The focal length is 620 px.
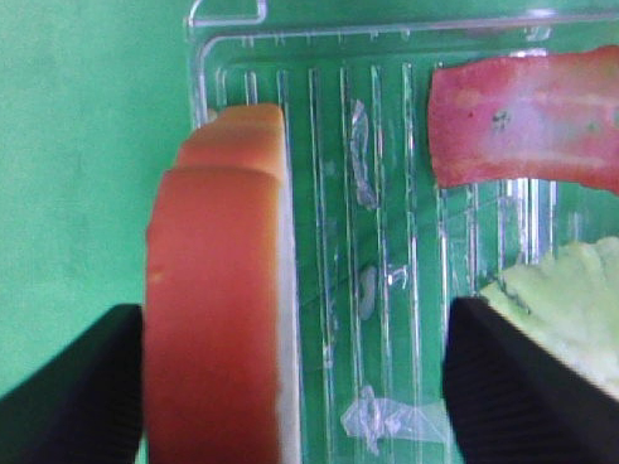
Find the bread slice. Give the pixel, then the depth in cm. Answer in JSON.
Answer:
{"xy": [214, 323], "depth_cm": 9.0}

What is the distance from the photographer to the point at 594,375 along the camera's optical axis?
20.4cm

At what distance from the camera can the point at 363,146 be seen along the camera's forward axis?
21.8 centimetres

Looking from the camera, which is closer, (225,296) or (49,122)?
(225,296)

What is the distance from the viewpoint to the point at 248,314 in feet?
0.30

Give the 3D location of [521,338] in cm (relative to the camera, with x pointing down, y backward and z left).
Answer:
(1.7, -10.3, -3.4)

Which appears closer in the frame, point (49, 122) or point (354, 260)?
point (49, 122)

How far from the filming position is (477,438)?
0.356ft

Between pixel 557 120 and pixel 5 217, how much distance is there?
0.19 m

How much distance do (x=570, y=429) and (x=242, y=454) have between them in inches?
1.70

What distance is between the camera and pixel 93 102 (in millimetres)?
203

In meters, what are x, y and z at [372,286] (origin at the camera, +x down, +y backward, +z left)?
(0.020, -0.229, -0.023)

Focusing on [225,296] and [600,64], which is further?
[600,64]

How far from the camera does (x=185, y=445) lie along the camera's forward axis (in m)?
0.09

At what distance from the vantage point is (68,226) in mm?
211

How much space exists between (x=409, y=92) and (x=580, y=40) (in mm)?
63

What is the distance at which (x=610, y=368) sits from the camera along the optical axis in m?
0.20

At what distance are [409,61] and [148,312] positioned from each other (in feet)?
0.50
